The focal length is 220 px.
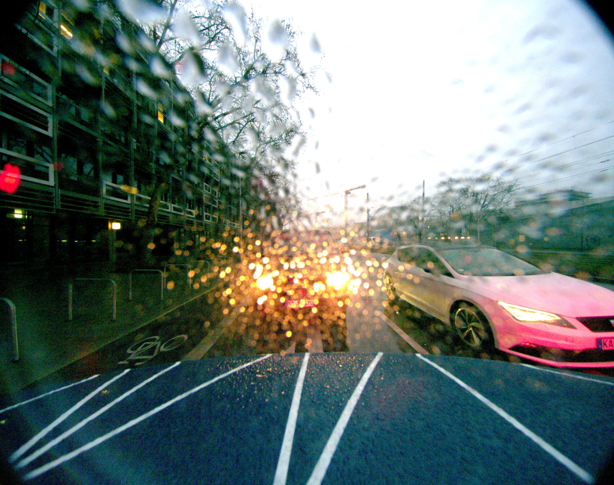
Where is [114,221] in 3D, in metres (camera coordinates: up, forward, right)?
(1.78, 16.38, -14.70)

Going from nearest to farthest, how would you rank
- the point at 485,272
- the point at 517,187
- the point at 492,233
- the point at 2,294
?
the point at 485,272 < the point at 2,294 < the point at 492,233 < the point at 517,187

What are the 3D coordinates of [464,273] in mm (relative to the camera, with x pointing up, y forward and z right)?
(-588, 4406, 3194)

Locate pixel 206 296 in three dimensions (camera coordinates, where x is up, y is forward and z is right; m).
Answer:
(-1.71, 7.19, -3.40)

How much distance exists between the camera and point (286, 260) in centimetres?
530

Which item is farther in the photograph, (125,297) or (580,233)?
(580,233)

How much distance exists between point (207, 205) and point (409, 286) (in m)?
33.3

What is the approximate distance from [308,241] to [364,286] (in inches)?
131

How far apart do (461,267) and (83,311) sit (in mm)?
8940

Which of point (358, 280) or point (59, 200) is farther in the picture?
point (59, 200)

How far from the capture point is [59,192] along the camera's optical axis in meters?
11.2

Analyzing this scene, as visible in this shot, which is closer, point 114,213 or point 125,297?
point 125,297

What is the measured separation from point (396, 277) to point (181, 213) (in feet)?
78.4

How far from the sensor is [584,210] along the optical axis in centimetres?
3182

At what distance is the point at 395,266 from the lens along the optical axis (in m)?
5.36

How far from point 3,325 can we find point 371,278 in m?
10.3

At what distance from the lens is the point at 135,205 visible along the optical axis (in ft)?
58.7

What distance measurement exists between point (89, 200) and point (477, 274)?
62.0 feet

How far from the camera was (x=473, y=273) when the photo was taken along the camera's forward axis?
4.33 m

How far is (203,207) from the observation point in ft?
93.5

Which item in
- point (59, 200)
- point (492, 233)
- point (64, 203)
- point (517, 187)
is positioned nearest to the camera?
point (59, 200)

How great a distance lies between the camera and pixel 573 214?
33141mm

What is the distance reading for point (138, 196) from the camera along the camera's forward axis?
662 inches
